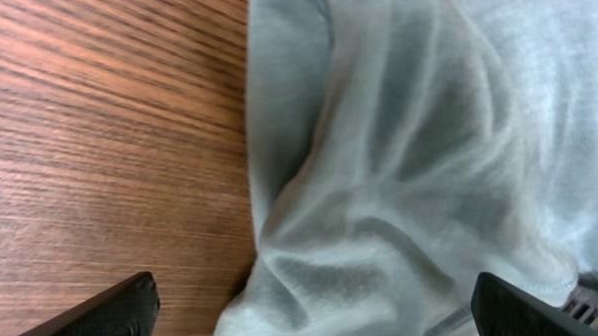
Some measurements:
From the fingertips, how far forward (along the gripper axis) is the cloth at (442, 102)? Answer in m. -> 0.051m.
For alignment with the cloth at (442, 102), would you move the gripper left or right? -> Right.
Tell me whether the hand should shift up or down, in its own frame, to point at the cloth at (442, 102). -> Up.
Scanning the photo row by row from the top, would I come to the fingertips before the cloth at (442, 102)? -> No.
